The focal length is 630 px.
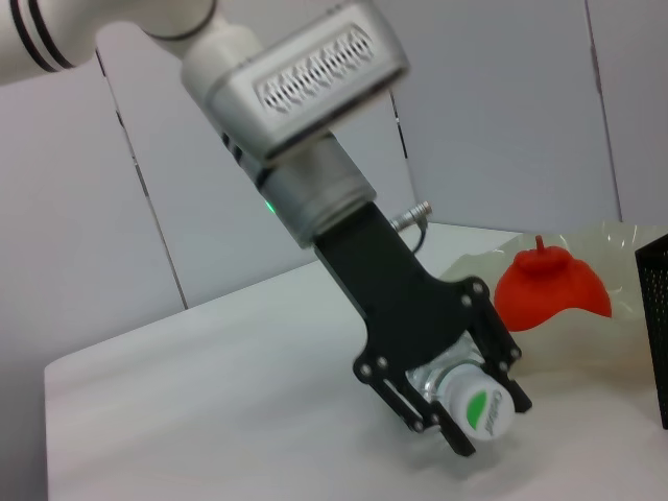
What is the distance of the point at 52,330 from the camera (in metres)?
0.855

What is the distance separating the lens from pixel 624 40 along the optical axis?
60.6cm

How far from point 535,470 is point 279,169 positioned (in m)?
0.227

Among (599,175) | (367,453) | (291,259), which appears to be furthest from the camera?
(291,259)

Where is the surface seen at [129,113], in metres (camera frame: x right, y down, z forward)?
(-0.287, -0.189, 0.867)

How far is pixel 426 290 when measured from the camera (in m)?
0.361

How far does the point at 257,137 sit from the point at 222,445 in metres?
0.277

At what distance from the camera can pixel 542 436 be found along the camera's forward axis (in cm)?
39.4

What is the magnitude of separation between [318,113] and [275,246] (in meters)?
0.657

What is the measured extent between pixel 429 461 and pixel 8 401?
0.665 metres

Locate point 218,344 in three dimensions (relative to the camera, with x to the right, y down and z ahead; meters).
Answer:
(-0.141, 0.107, 0.727)

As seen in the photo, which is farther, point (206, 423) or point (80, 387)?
point (80, 387)

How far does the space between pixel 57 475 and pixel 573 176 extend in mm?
600

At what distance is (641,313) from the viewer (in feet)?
1.665

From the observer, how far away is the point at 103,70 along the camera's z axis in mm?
848

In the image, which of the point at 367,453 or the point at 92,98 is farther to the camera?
the point at 92,98

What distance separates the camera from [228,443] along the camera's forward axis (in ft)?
1.645

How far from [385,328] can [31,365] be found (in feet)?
2.177

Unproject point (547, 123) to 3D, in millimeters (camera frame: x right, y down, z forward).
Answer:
(238, -148, 733)

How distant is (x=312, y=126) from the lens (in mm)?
328

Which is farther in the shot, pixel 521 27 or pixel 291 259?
pixel 291 259

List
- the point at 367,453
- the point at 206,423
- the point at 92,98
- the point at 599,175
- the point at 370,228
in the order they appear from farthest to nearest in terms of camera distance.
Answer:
the point at 92,98
the point at 599,175
the point at 206,423
the point at 367,453
the point at 370,228

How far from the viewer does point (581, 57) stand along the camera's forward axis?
0.659m
